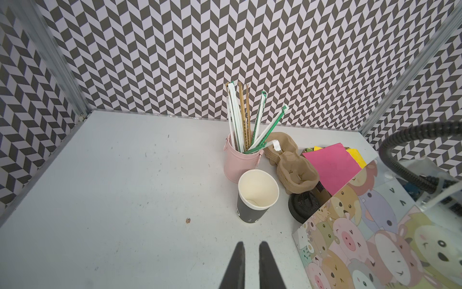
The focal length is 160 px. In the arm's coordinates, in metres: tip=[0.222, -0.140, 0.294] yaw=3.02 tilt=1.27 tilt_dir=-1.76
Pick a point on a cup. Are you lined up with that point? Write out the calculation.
Cup: at (257, 186)
Spot straight below the gripper: below the picture
Gap right in the picture ≈ 0.070 m
Gap up in the picture ≈ 0.198 m
Picture right, in the arm's axes = (cos(yaw), sin(yaw)) = (cos(3.02), sin(3.02)) = (-0.993, 0.121)
Picture up, in the arm's axes = (-sin(yaw), cos(yaw)) = (-0.121, -0.993)
Move = gap right × picture right + gap up × picture up = 0.070 × (-0.993, 0.121) + 0.198 × (-0.121, -0.993) = (-0.093, -0.188) m
Goal = tip + move = (0.222, -0.140) + (-0.093, -0.188) = (0.129, -0.328) m
Distance to move = √((-0.093)² + (-0.188)²) = 0.210 m
Lined up (within 0.02 m)? 0.210 ≥ 0.02, so no
